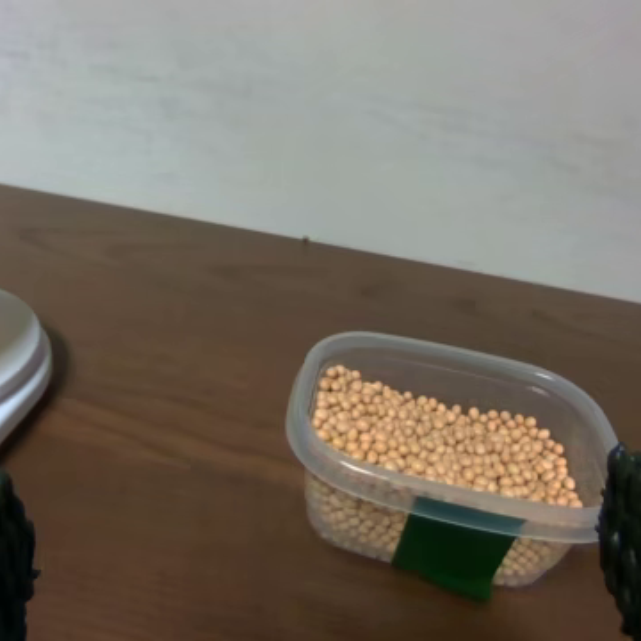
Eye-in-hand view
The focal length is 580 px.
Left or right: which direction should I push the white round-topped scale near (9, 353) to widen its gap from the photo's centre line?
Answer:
left
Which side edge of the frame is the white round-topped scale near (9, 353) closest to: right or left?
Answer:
left
